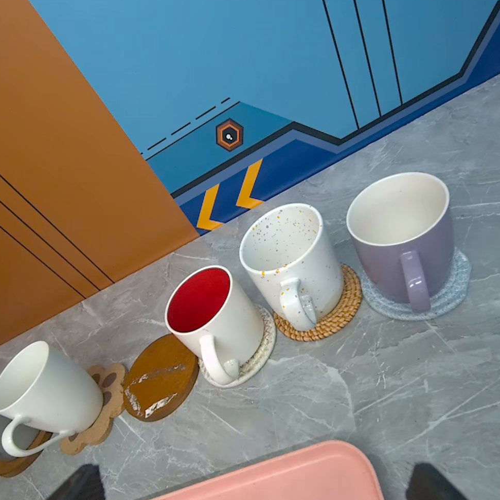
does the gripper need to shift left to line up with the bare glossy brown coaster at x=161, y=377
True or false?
true
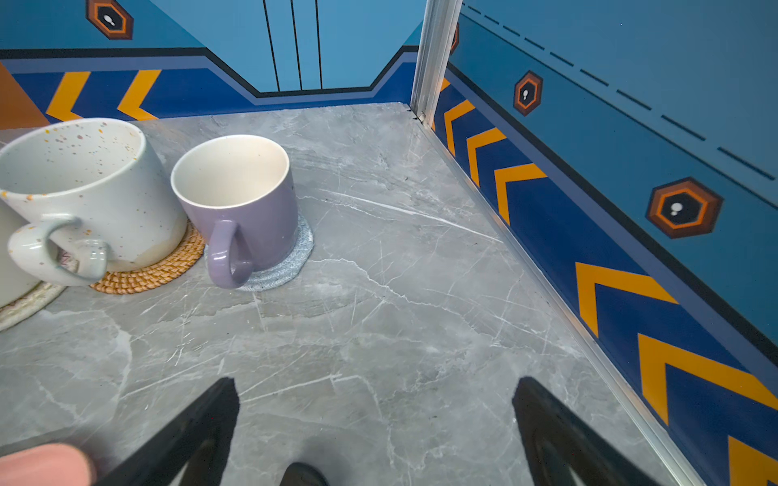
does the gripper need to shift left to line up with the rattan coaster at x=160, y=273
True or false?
true
